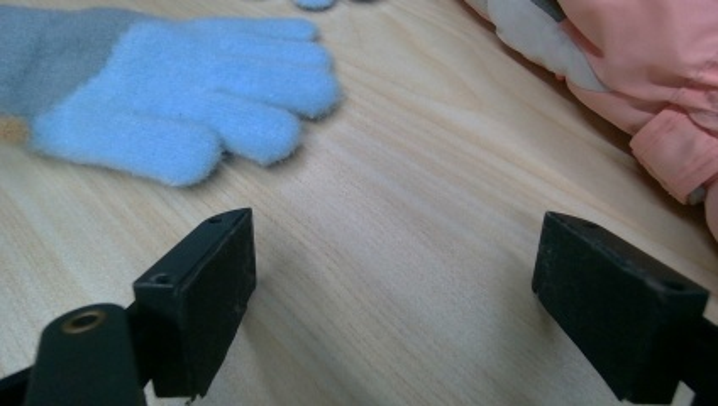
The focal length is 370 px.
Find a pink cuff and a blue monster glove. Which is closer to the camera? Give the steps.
Pink cuff: at (674, 146), depth ~ 9.9 cm
Blue monster glove: at (141, 92), depth ~ 12.4 cm
Depths: 9.9 < 12.4
Closer to the camera: pink cuff
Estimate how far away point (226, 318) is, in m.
0.073
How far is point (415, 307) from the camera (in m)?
0.102
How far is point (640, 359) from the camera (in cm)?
6.1
